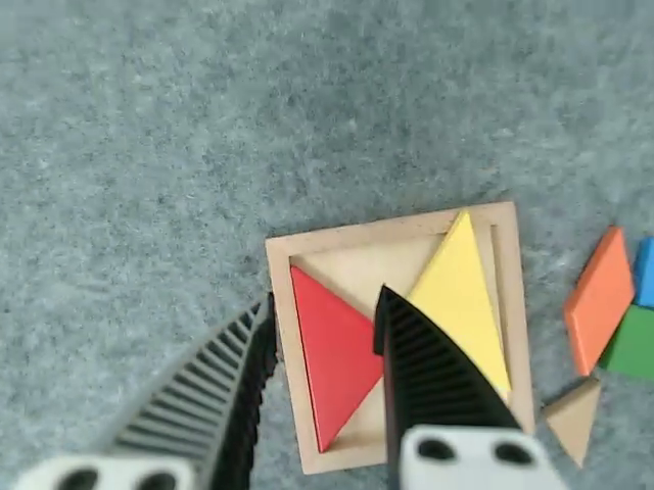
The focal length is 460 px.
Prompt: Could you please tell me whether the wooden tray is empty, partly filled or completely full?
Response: Partly filled

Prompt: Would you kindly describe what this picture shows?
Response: A black-fingered gripper is held over a square wooden tray with red and yellow triangles in it, while more colourful puzzle pieces lie to the right on a grey surface.

Prompt: How far is the red triangle at (338, 352) from where the picture was taken?
Response: I'd estimate 9.0 in.

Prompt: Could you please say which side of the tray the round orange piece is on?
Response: The right, but it's a parallelogram, not round

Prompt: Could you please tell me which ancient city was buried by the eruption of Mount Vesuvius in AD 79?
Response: Pompeii was buried by the eruption, along with nearby towns such as Herculaneum.

